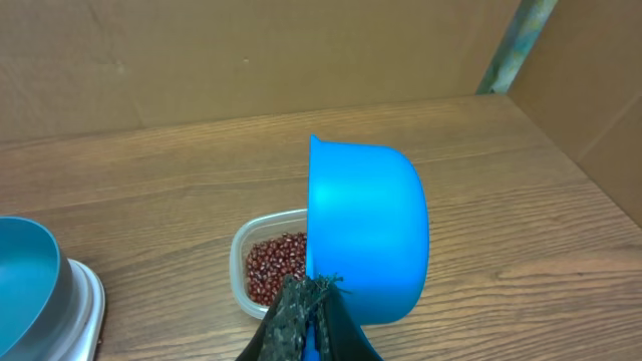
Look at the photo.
**Question:** I need the width of the blue scoop at (368, 241).
A. 9 mm
B. 4 mm
C. 38 mm
D. 19 mm
**Answer:** C

**Question:** Need the blue scoop at (368, 241)'s length.
A. 21 mm
B. 44 mm
C. 65 mm
D. 30 mm
**Answer:** C

**Question:** Depth reading at the blue scoop at (368, 241)?
A. 384 mm
B. 101 mm
C. 197 mm
**Answer:** B

**Question:** Tell me the distance from the camera to the scale at (74, 345).
A. 146 mm
B. 321 mm
**Answer:** B

